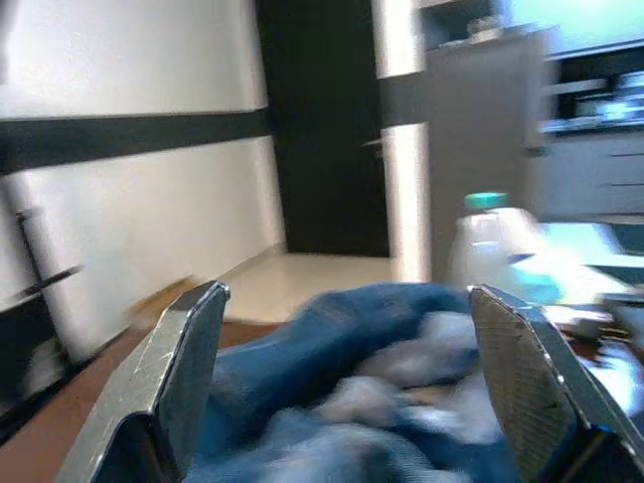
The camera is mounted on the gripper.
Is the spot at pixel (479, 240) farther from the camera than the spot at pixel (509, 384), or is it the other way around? the spot at pixel (479, 240)
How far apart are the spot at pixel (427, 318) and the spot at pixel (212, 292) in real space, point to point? around 22.9 cm
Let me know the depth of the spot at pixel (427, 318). around 30.1 cm
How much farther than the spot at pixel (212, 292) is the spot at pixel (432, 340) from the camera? around 18.1 cm
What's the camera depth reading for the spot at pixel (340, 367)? around 30.1 cm
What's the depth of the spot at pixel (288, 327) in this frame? around 32.0 cm
